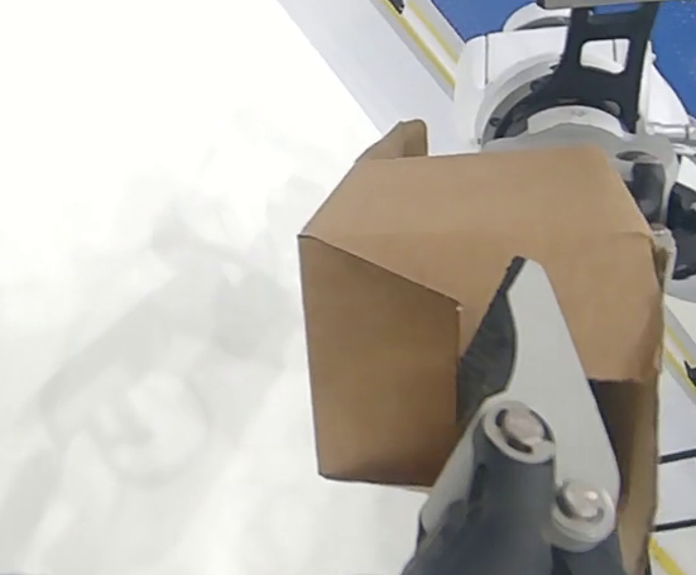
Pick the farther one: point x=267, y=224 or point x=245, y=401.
point x=267, y=224
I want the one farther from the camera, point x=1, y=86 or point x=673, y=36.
point x=673, y=36
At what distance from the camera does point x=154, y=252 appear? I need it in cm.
38.0 cm
